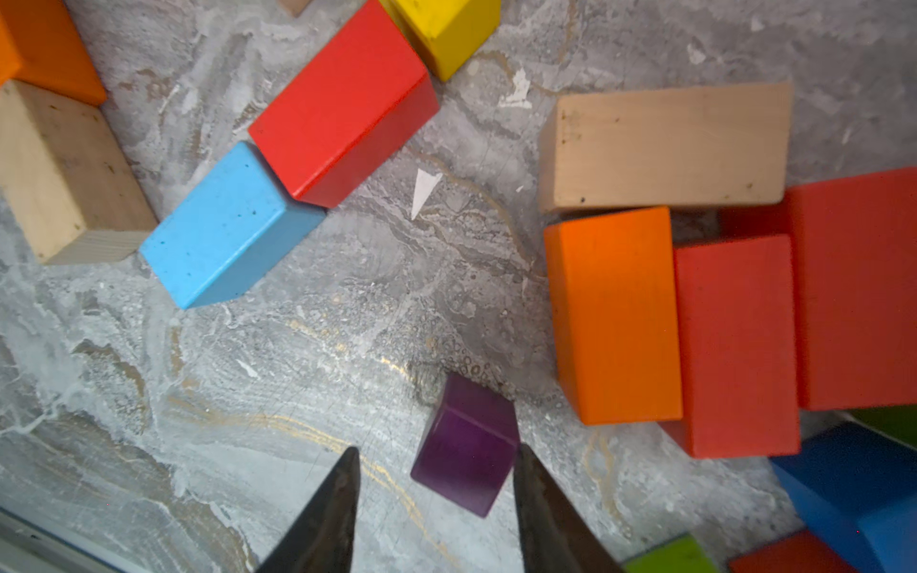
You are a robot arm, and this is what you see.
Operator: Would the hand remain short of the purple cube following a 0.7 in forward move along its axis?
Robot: no
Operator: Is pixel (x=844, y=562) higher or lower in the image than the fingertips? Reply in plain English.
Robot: In the image, pixel (x=844, y=562) appears lower than the fingertips.
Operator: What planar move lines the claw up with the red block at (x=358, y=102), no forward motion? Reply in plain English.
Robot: 1.1 in to the left and 3.5 in up in the gripper's frame.
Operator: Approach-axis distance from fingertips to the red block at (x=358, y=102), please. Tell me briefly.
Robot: Approximately 2.1 in.
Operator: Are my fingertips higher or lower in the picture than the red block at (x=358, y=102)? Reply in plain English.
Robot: The fingertips are lower in the picture.
